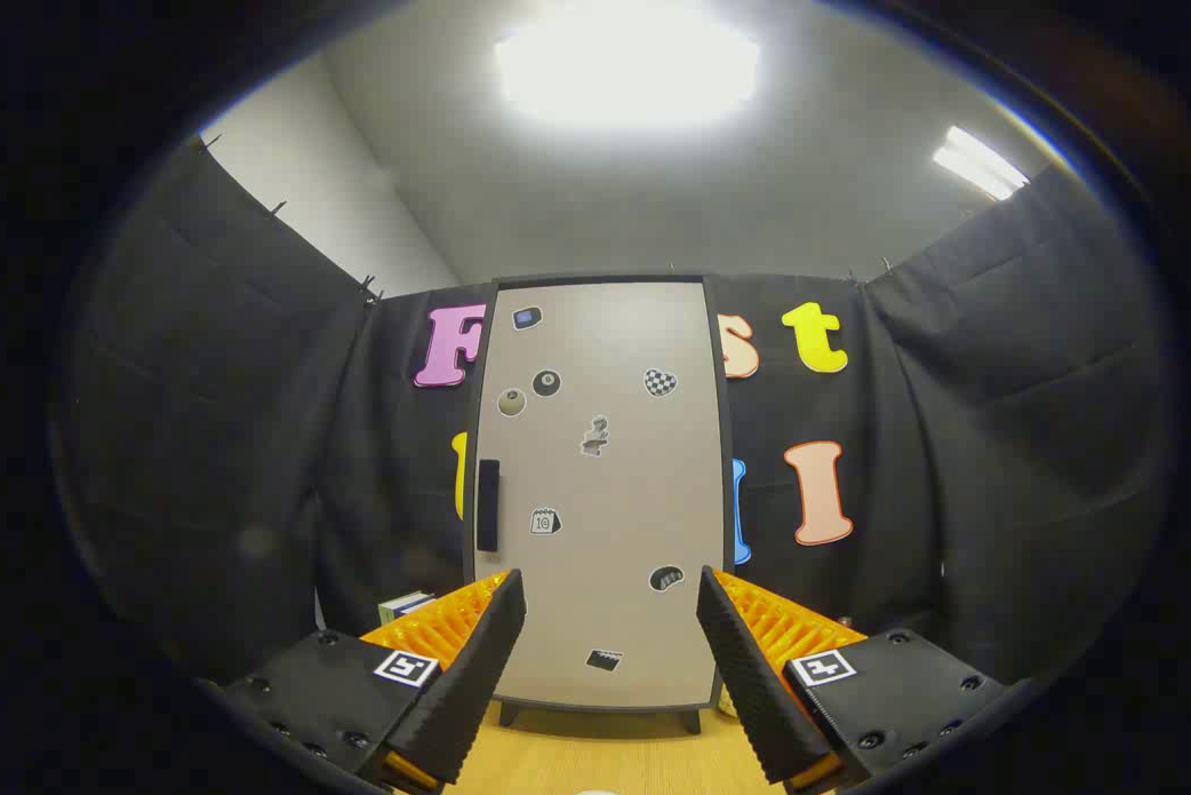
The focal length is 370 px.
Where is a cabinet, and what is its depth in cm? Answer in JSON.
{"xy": [602, 493], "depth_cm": 49.7}
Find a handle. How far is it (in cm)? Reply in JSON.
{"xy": [488, 503], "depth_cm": 48.5}
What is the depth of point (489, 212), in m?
2.015
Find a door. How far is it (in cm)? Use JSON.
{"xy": [610, 618], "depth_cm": 44.9}
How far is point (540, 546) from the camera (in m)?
0.481
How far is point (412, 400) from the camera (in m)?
1.062
